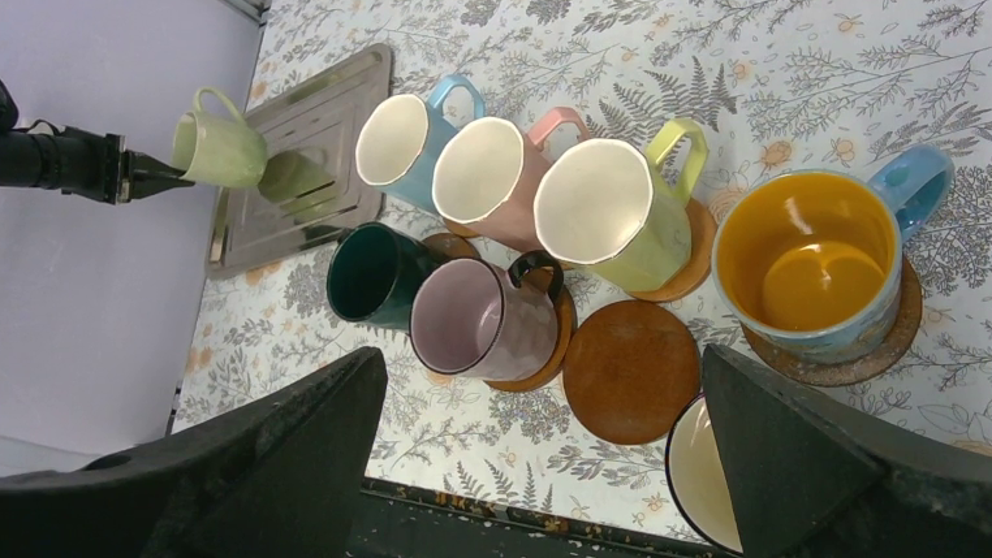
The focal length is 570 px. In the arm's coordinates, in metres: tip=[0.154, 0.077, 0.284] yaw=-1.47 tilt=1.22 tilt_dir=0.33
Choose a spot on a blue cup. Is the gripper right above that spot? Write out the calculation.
Blue cup: pixel (408, 130)
Where the gripper would land: (764, 409)
Offset right in the image ≈ -0.237 m
Offset up in the image ≈ 0.231 m
Image right, in the arm's axes = (cos(yaw), sin(yaw)) = (cos(-1.47), sin(-1.47)) = (0.101, -0.995)
Image up, in the arm's axes = (-sin(yaw), cos(yaw)) = (0.995, 0.101)
Move = offset right * image right + offset up * image up = -0.237 * (0.101, -0.995) + 0.231 * (0.995, 0.101) = (0.206, 0.259) m
New position = tip + move = (0.154, 0.077) + (0.206, 0.259) = (0.360, 0.336) m
Length of the move = sqrt(0.206^2 + 0.259^2) = 0.331 m
Lined up (within 0.02 m)? 0.331 >= 0.02, so no
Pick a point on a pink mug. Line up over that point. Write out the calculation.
Pink mug: pixel (481, 292)
Where the gripper would land: (764, 409)
Offset right in the image ≈ -0.202 m
Offset up in the image ≈ 0.100 m
Image right, in the arm's axes = (cos(yaw), sin(yaw)) = (cos(-1.47), sin(-1.47)) = (0.101, -0.995)
Image up, in the arm's axes = (-sin(yaw), cos(yaw)) = (0.995, 0.101)
Move = offset right * image right + offset up * image up = -0.202 * (0.101, -0.995) + 0.100 * (0.995, 0.101) = (0.079, 0.211) m
New position = tip + move = (0.154, 0.077) + (0.079, 0.211) = (0.233, 0.288) m
Length of the move = sqrt(0.079^2 + 0.211^2) = 0.225 m
Lined up before the move (within 0.02 m)? 0.225 >= 0.02, so no
